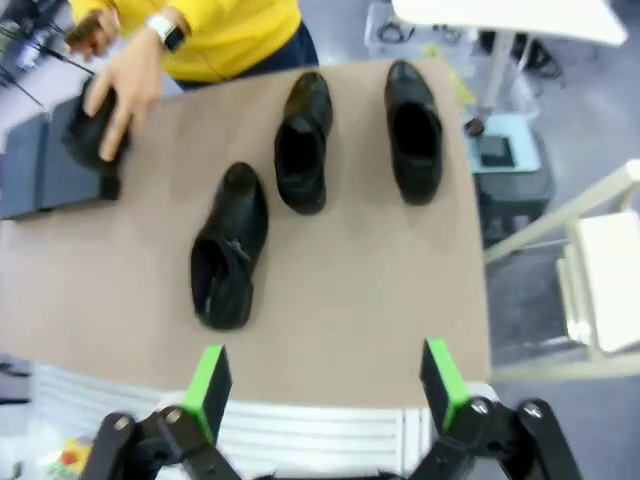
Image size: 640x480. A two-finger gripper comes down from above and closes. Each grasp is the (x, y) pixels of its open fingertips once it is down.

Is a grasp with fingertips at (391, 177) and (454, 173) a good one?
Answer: No

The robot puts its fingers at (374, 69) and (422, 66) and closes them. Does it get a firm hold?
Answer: No

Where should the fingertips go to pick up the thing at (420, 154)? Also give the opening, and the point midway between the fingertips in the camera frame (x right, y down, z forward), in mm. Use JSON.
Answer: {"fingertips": [[386, 131], [445, 134]], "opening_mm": 87, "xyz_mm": [142, -167, 503]}

